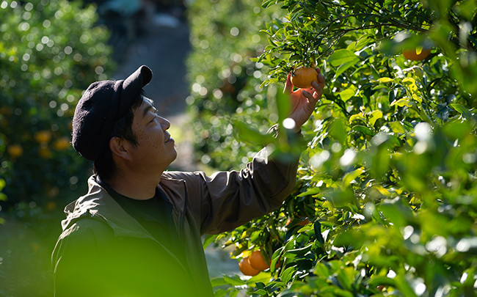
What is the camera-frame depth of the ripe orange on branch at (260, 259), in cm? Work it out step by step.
Edge pixels: (252, 252), (263, 270)
Real size across the line of sight ~ 5.7 cm
Size in pixels = sqrt((263 - 252)**2 + (270 - 252)**2) = 21 px
Focal length ~ 1210 px
Depth = focal length * real size / size in pixels = 1210 * 5.7 / 21 = 328.4 cm
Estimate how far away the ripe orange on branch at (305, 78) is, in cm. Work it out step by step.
Edge pixels: (290, 77), (317, 77)
Real size across the line of sight ~ 6.6 cm
Size in pixels = 317 - 290 = 27 px
Depth = focal length * real size / size in pixels = 1210 * 6.6 / 27 = 295.8 cm
